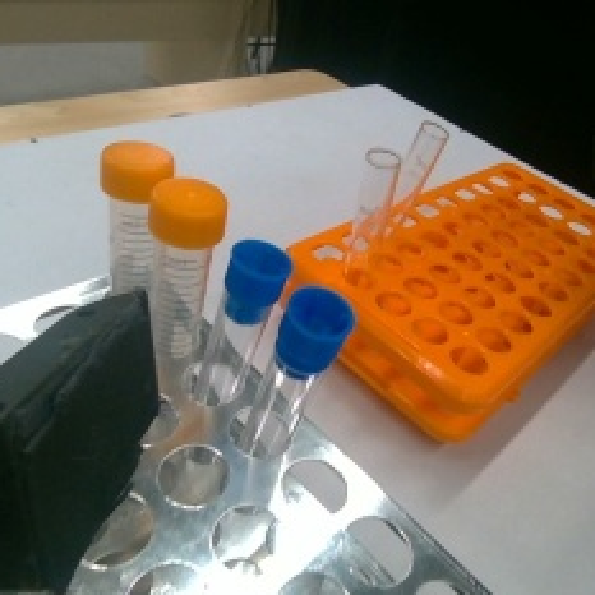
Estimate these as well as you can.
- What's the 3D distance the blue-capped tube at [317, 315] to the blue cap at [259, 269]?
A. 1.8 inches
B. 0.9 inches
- B. 0.9 inches
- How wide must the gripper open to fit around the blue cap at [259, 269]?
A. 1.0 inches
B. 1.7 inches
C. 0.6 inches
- C. 0.6 inches
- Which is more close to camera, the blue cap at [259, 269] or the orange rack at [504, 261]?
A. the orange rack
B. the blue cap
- B. the blue cap
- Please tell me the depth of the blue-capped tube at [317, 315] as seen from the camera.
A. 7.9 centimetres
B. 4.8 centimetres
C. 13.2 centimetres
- C. 13.2 centimetres
